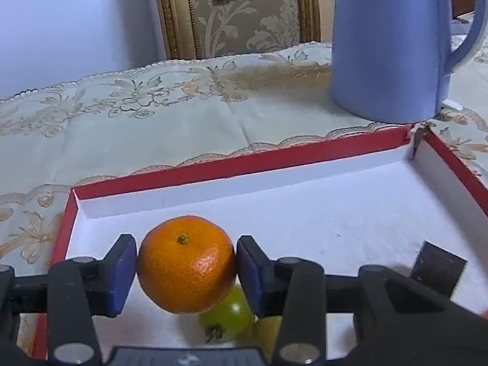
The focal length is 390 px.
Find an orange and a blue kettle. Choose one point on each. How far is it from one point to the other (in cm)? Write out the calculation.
Orange: pixel (185, 257), depth ≈ 13.5 cm
Blue kettle: pixel (395, 61), depth ≈ 35.4 cm
Difference across the image ≈ 25.4 cm
Depth difference = 35.4 − 13.5 = 21.9 cm
Total distance = √(difference across the image² + depth difference²) = √(25.4² + 21.9²) = 33.5 cm
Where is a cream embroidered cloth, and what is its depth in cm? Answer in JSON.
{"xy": [18, 152], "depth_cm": 44.5}
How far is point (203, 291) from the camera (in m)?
0.133
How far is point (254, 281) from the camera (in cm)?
11.0
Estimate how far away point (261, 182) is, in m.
0.317
